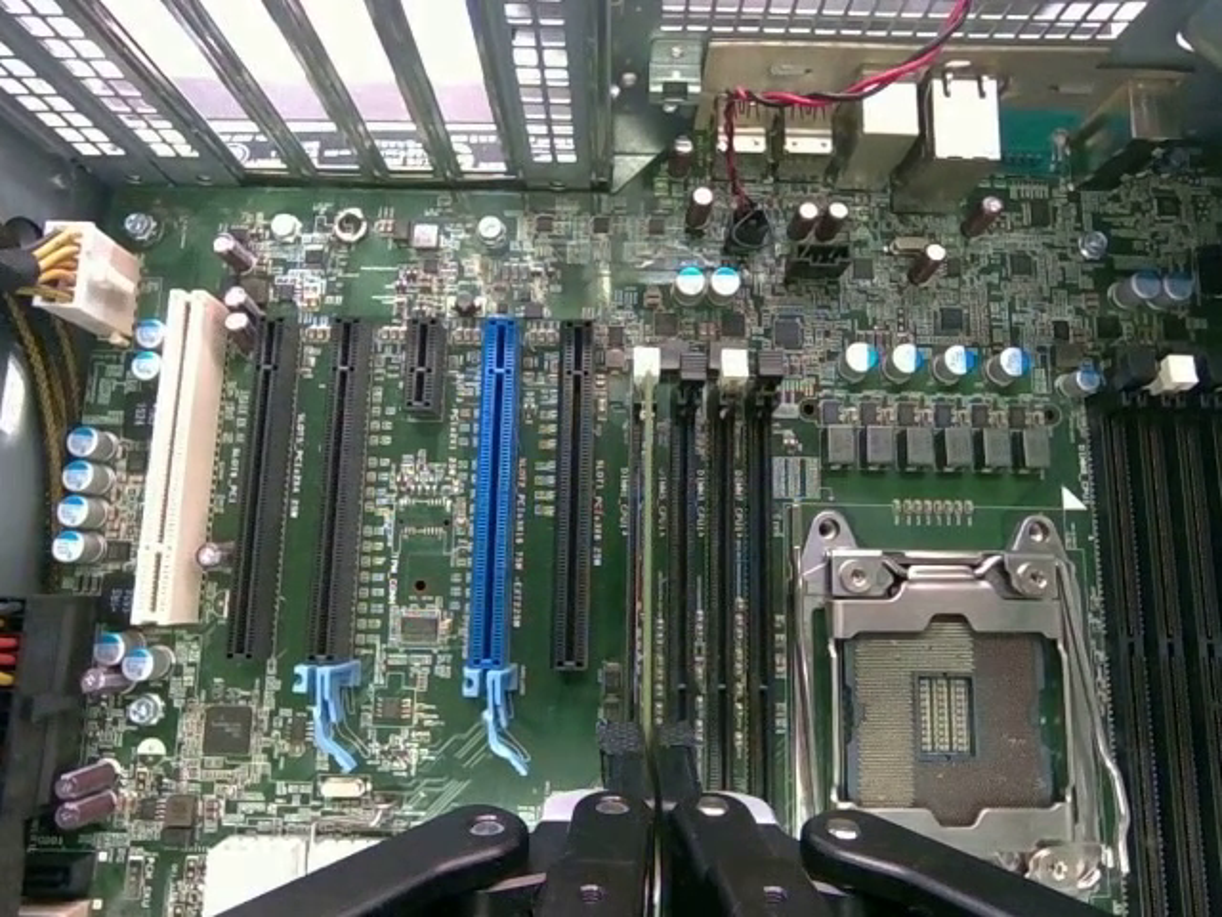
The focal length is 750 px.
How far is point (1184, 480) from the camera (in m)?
0.200
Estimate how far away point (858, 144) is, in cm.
19.6
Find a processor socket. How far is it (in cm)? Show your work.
Pixel: (946, 686)
Edge pixels: (799, 703), (1098, 703)
Size in pixels = 1098 − 799 = 299 px
Real size ≈ 7.5 cm
Distance from the camera = focal length × real size / size in pixels = 750 × 7.5 / 299 = 18.8 cm
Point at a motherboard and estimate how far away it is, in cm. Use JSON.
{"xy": [419, 249], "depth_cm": 21.5}
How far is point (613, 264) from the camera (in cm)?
21.4
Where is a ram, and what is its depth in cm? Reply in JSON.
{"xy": [646, 574], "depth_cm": 19.9}
